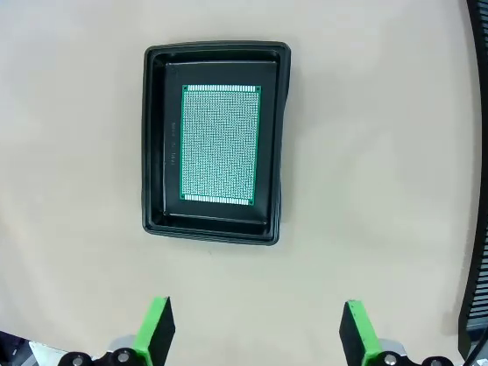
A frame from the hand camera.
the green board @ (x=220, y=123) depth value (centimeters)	30.3
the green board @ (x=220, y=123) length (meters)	0.121
